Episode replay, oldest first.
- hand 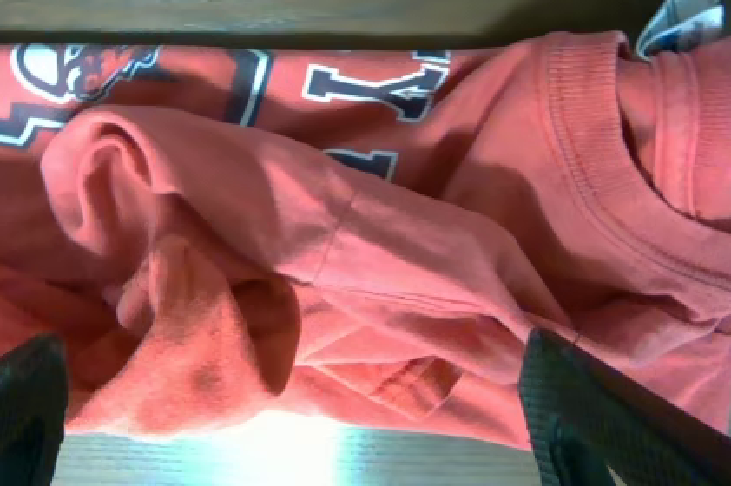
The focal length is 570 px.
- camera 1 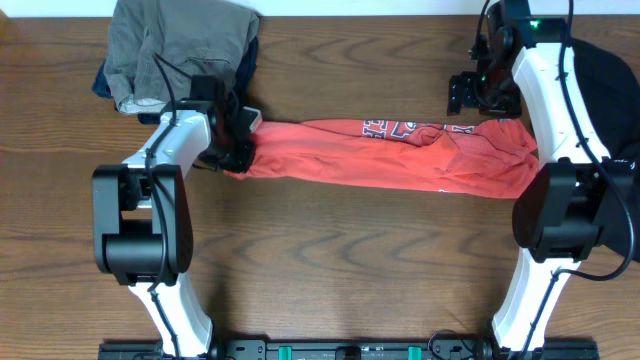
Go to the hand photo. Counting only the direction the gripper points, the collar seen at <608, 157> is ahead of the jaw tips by 8.2 centimeters.
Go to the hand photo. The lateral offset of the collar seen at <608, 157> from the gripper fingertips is 9.4 centimeters to the right.
